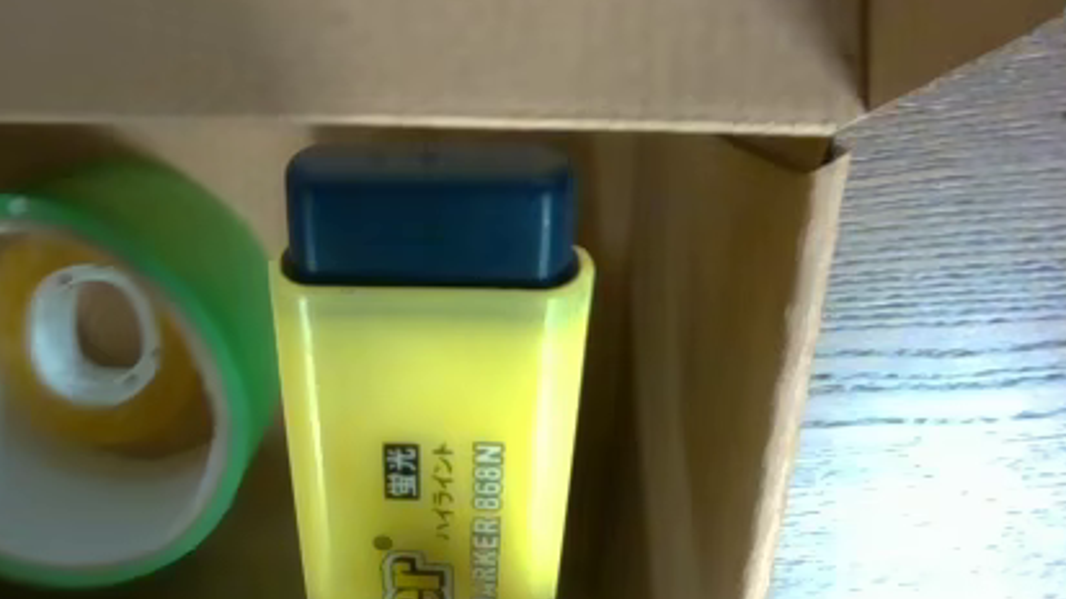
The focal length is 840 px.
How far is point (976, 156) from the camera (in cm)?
20.1
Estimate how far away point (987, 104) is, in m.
0.196
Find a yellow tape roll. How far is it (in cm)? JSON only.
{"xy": [161, 422], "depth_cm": 21.6}
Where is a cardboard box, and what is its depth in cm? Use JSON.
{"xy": [682, 27], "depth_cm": 10.2}
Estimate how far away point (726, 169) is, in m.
0.135
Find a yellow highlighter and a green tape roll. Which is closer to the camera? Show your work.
Yellow highlighter: at (434, 274), depth ≈ 6.9 cm
Green tape roll: at (58, 512), depth ≈ 20.0 cm
Compare the depths: 6.9 < 20.0
Closer: yellow highlighter
